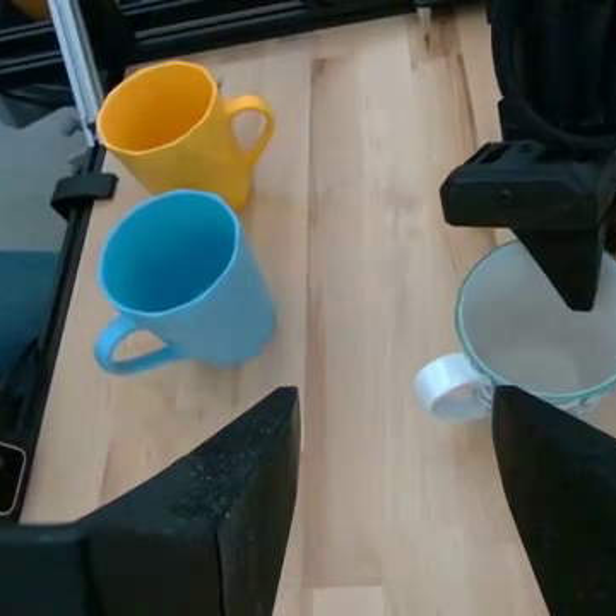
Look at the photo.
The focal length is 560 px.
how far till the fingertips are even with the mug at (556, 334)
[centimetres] 17.4 centimetres.
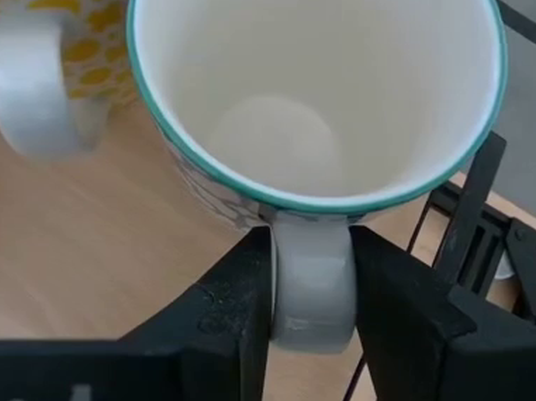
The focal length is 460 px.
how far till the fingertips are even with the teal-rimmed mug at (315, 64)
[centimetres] 5.5 centimetres.
